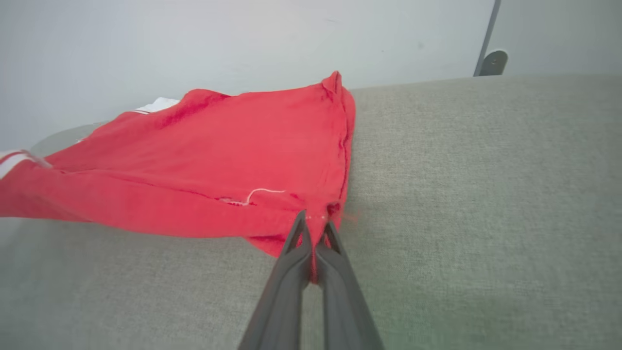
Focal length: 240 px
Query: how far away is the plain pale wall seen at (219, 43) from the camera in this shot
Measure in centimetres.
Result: About 47.5 centimetres.
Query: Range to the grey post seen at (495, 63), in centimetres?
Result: About 46.5 centimetres.
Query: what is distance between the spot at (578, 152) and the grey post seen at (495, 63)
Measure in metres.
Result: About 0.381 metres.
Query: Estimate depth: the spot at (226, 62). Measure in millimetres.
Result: About 504 millimetres.
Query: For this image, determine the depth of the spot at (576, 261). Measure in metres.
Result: About 0.148 metres.
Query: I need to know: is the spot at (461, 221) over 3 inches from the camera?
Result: Yes.
